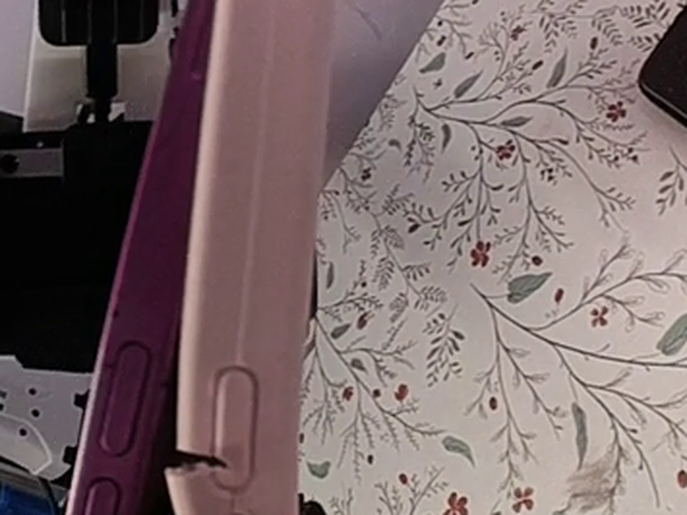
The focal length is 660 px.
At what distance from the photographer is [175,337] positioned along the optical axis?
0.201 ft

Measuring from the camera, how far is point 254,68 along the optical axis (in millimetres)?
60

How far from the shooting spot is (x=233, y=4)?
0.06 m

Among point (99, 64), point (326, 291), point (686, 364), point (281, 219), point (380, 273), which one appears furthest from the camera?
point (326, 291)

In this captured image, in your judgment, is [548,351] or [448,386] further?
[448,386]

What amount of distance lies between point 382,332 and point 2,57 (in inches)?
16.44

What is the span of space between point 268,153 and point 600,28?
16.53 inches

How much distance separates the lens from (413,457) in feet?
1.32

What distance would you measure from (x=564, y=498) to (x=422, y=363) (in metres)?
0.15

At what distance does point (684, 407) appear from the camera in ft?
0.91

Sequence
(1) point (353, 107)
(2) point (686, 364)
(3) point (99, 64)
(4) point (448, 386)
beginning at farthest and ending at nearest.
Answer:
(1) point (353, 107) > (4) point (448, 386) > (2) point (686, 364) > (3) point (99, 64)

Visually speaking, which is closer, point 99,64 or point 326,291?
point 99,64

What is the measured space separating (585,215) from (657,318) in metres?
0.09

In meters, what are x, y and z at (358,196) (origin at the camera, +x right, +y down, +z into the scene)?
(0.014, -0.053, 0.577)

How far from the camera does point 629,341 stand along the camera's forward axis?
317 mm

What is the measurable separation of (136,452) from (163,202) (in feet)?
0.08

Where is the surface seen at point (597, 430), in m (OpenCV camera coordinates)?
(0.129, 0.088, 0.312)

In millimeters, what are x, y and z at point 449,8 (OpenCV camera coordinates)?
(102, -224, 570)

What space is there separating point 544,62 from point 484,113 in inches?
2.39

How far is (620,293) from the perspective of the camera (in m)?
0.33

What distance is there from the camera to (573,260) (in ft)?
1.20

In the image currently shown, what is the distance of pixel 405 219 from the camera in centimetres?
51.1
